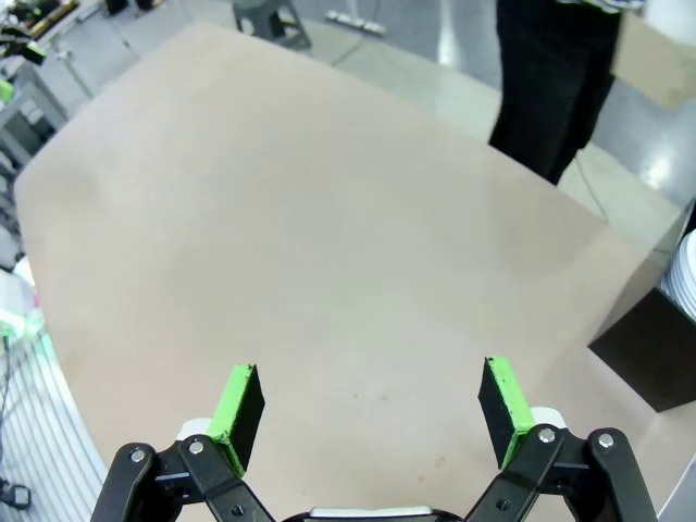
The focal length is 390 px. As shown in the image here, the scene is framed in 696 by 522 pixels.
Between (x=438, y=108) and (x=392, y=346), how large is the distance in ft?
5.26

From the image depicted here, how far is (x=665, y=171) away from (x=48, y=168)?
7.207ft

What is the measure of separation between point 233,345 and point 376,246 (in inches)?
7.29

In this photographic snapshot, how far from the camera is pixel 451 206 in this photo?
1.409ft

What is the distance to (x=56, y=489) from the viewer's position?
49.1 centimetres

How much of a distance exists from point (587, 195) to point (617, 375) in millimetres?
1320

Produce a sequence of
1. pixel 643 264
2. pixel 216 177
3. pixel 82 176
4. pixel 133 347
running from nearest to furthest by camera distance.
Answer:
1. pixel 643 264
2. pixel 133 347
3. pixel 216 177
4. pixel 82 176

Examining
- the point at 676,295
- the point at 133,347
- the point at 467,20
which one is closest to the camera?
the point at 676,295

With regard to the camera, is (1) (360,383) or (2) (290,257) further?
(2) (290,257)

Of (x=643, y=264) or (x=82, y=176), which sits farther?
(x=82, y=176)

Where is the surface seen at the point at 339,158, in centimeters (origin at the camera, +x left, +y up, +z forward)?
(1.0, 14.1, 49.1)

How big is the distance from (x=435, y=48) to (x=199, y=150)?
6.111 ft

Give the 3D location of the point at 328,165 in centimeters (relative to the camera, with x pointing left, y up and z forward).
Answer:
(2.4, 13.1, 48.8)

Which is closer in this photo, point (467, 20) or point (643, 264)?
point (643, 264)

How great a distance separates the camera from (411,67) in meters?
1.87

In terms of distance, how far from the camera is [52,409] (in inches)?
22.14

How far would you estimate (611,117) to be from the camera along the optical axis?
1522mm

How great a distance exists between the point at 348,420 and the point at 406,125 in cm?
36.8

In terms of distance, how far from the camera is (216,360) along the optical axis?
39.8 centimetres

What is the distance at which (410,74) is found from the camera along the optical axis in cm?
184.7

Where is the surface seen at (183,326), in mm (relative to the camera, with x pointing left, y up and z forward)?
(188, -65, 424)

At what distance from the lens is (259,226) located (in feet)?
1.52

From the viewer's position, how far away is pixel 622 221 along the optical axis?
1.28 metres
